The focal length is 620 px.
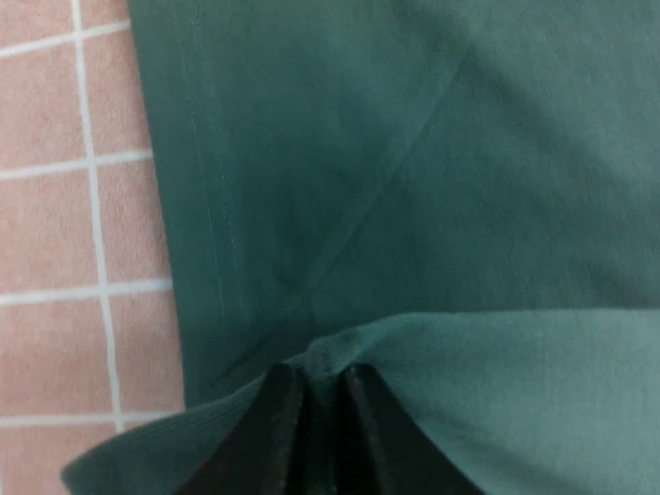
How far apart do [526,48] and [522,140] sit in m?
0.02

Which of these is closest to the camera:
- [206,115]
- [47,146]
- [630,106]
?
[630,106]

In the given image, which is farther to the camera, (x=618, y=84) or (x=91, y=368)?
(x=91, y=368)

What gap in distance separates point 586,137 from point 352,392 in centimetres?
8.7

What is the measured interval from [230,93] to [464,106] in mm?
63

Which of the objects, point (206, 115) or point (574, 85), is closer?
point (574, 85)

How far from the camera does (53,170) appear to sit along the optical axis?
19.9 centimetres

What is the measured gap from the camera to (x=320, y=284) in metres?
0.16

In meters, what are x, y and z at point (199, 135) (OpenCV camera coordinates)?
(-0.037, -0.031, 0.173)

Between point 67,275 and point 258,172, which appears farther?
point 67,275

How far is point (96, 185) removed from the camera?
19.6 centimetres

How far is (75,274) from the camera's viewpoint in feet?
0.65

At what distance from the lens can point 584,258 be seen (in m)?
0.15

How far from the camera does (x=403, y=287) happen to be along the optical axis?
0.16m

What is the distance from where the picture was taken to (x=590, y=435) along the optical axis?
0.14 m

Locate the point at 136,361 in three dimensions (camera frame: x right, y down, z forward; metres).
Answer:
(-0.061, 0.036, 0.192)

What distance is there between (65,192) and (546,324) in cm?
14.9

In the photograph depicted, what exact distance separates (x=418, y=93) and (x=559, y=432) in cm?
8.7

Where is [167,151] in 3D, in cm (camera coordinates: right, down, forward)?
(-4.7, -2.8, 17.7)

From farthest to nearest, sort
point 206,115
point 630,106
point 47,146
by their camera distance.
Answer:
1. point 47,146
2. point 206,115
3. point 630,106

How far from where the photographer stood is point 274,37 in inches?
6.53

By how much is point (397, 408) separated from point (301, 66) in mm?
99

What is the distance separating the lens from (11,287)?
0.20m
